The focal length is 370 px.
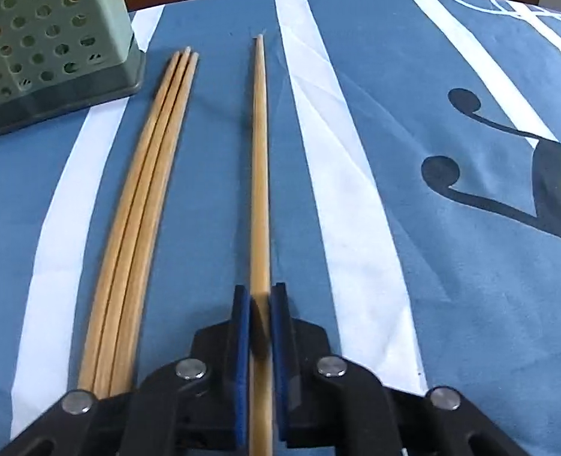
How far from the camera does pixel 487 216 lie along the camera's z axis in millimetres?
148

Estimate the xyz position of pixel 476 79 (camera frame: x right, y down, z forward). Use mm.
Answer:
(133, -97, 207)

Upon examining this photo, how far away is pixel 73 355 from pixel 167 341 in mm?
41

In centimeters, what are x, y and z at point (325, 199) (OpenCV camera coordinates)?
(2.0, -1.2, 15.8)

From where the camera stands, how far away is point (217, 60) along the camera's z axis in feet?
0.74

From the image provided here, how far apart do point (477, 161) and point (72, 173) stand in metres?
0.21

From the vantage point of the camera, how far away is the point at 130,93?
8.35 inches

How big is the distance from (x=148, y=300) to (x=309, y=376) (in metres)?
0.08

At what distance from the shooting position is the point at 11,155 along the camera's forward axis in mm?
192

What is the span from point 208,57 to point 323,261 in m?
0.17

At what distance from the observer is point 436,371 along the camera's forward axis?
0.12m

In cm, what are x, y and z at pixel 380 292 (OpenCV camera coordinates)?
(3.7, 2.4, 13.3)

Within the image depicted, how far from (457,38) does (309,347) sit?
27.0 centimetres

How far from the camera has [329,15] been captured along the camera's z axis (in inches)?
10.19

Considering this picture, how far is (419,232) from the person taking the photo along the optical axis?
146 millimetres

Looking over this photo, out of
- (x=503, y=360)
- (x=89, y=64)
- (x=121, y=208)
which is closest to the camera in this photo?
(x=503, y=360)

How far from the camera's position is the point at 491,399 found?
10.6 cm

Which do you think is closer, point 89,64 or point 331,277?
point 331,277

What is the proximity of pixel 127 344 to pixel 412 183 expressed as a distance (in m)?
0.14

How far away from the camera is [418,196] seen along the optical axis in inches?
6.15

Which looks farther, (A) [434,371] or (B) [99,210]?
(B) [99,210]

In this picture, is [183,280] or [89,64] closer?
[183,280]

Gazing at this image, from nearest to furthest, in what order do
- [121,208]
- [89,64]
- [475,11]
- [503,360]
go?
[503,360] < [121,208] < [89,64] < [475,11]
